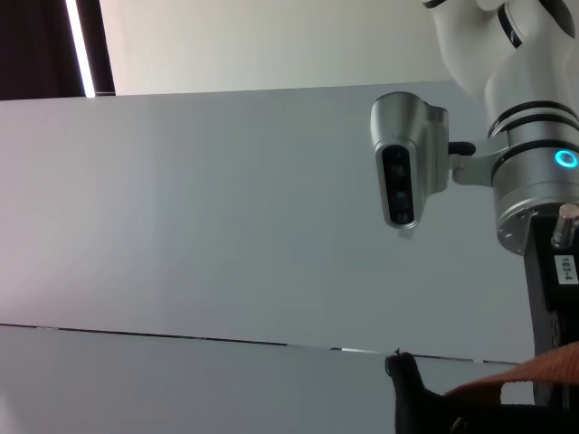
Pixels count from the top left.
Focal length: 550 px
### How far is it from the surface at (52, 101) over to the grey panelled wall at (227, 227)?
around 0.298m

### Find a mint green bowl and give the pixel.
I'd need a view that shows the mint green bowl, and this one doesn't.

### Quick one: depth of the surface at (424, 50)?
around 1.721m

